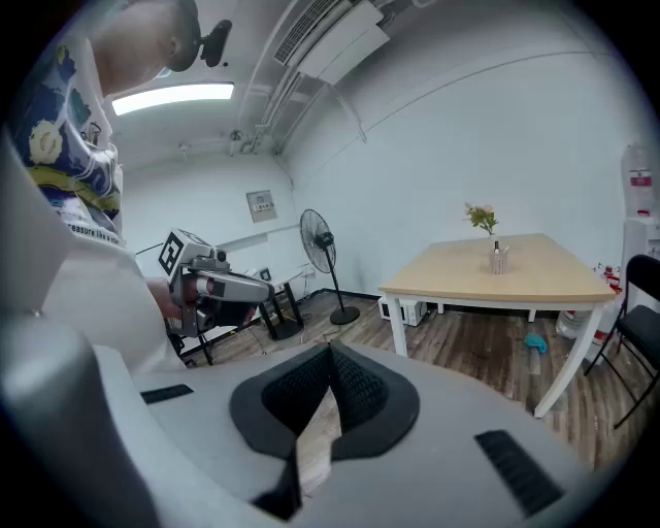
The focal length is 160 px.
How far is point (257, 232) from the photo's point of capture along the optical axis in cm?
249.2

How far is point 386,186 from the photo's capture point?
154.3 centimetres

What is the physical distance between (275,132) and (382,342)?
345.2 cm

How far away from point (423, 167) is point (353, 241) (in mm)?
1269

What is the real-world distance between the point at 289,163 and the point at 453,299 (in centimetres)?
326.2

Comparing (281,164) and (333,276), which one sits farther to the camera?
(281,164)

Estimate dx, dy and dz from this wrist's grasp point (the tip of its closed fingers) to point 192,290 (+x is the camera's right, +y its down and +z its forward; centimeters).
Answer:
(-17.6, -1.8, 5.9)

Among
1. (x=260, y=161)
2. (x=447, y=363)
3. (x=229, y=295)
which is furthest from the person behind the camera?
(x=260, y=161)

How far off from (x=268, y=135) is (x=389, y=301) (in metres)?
3.074

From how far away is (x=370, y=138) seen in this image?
1.446 meters

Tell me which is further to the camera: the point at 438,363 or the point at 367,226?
the point at 367,226

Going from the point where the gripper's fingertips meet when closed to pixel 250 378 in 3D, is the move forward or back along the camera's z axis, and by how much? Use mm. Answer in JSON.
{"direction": "back", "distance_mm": 53}

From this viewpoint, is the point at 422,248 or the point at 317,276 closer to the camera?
the point at 422,248

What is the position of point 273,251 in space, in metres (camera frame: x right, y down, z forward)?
(-1.014, -0.229, 2.673)

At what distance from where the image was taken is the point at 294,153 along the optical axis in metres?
2.464

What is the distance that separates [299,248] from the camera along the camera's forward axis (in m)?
2.980

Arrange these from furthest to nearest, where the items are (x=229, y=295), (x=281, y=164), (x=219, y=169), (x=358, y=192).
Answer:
(x=281, y=164), (x=219, y=169), (x=358, y=192), (x=229, y=295)

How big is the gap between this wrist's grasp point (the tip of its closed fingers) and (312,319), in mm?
2231

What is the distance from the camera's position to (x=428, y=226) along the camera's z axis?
1361 millimetres

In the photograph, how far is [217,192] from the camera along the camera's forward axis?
2.068 metres

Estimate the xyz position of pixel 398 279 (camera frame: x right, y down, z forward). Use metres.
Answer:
(0.366, 0.087, 0.800)

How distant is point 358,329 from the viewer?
1690mm

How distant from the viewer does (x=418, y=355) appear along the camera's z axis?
1063 mm

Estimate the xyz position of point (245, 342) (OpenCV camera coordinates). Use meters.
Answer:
(-1.215, 1.132, 1.934)

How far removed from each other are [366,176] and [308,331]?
2040 millimetres

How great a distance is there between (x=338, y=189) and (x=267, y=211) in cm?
136.1

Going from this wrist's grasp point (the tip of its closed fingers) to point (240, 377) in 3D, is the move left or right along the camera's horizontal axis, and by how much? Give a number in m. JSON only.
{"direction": "left", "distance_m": 0.031}
